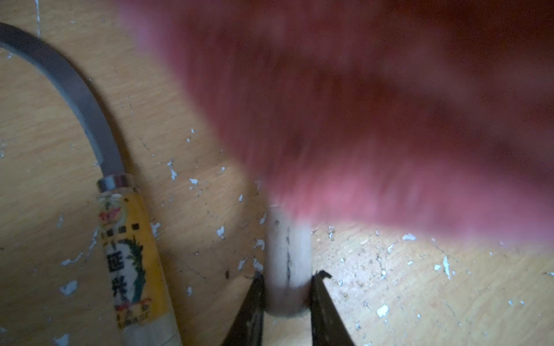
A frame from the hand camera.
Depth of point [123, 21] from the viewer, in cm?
13.6

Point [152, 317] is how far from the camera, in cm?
9.4

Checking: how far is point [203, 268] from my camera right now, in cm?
11.8

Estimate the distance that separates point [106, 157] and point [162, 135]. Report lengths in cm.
3.1

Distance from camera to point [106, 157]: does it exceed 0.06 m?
yes

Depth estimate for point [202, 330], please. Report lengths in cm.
11.2

